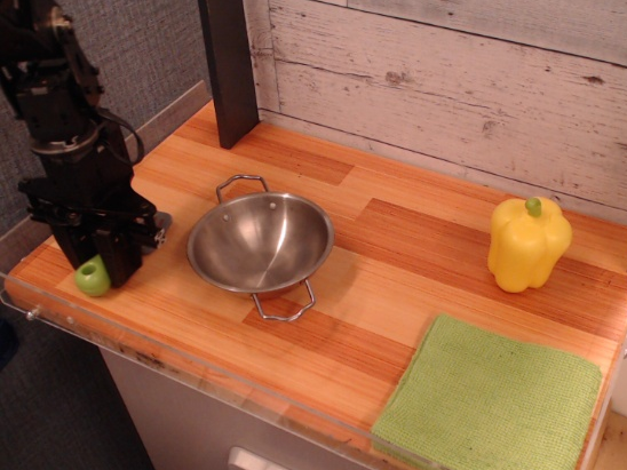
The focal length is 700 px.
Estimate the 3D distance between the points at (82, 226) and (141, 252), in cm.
4.1
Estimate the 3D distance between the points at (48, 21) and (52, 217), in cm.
13.9
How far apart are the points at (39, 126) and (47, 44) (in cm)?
6.0
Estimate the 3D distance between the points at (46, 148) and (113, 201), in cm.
5.2
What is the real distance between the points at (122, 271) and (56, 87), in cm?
12.8
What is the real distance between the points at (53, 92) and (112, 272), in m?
0.13
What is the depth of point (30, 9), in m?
0.34
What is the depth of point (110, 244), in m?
0.45
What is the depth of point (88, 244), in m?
0.48
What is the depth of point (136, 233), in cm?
44.5
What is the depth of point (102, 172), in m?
0.44
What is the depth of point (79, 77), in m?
0.39
